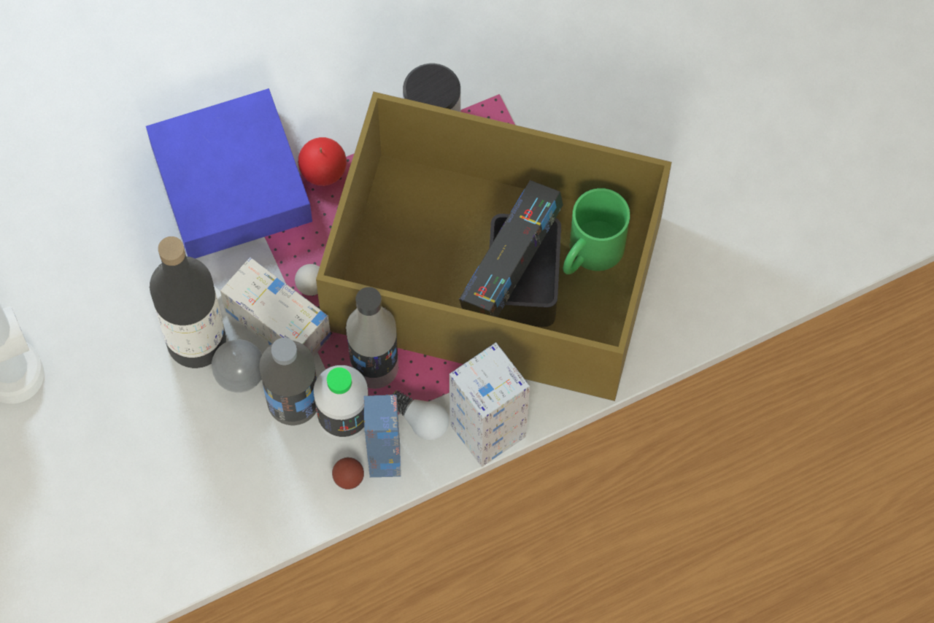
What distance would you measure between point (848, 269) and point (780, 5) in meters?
0.39

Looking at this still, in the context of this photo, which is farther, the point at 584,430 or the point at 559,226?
the point at 584,430

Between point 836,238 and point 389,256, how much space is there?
575 mm

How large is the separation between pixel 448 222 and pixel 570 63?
0.28 metres

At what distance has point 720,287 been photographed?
10.578ft

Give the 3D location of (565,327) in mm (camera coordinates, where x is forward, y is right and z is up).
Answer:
(3198, 124, -20)

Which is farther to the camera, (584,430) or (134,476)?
(584,430)

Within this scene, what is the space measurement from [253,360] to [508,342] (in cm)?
32.0

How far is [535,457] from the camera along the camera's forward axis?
155.26 inches

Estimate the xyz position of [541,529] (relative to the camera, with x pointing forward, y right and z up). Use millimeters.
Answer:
(3901, 114, -337)

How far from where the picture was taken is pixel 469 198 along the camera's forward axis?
3.26m

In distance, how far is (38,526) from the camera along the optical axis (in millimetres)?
3107

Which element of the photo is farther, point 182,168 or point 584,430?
point 584,430

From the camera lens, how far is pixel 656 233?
318.1cm

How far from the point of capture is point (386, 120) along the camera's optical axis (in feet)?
10.44

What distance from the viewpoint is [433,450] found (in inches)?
123.76

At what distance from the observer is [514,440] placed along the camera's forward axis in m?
3.13
